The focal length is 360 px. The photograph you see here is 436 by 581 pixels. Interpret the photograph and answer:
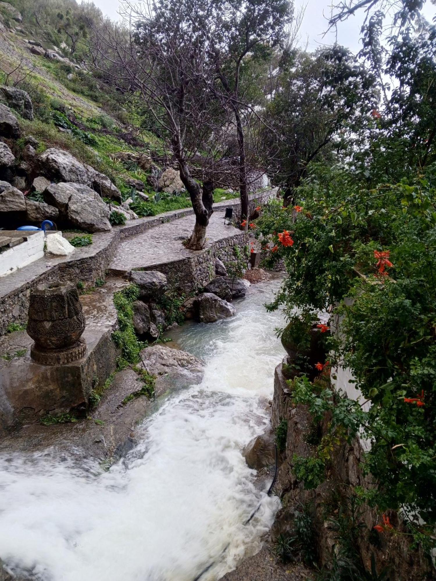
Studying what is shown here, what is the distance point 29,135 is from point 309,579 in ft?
44.3

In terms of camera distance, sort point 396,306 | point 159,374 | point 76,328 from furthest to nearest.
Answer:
point 159,374 > point 76,328 > point 396,306

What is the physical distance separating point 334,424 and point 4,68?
22.0 meters

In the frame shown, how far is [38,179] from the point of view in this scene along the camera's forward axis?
34.0 ft

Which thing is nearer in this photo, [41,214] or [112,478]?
[112,478]

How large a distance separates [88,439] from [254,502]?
2074mm

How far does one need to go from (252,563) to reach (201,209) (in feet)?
25.8

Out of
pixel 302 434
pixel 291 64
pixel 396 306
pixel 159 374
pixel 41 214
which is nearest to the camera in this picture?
pixel 396 306

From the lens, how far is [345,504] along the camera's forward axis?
2.77 metres

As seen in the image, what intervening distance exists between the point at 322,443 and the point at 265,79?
23333mm

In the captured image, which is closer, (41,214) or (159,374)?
(159,374)

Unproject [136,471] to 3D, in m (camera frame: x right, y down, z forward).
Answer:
(-0.97, 2.14, 4.20)

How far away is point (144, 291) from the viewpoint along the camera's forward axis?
318 inches

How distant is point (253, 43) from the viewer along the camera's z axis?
1284 centimetres

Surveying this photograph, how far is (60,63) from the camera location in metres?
25.3

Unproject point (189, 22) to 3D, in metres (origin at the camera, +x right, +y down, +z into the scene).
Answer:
(-0.96, -8.94, 11.87)

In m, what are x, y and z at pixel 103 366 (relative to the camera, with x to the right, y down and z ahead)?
(-1.71, 1.13, 5.29)

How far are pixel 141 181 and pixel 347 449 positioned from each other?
16.3 m

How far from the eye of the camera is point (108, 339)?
5.58 m

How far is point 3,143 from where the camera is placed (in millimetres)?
9875

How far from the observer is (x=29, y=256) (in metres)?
7.15

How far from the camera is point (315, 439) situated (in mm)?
3516

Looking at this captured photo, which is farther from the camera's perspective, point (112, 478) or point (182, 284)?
point (182, 284)
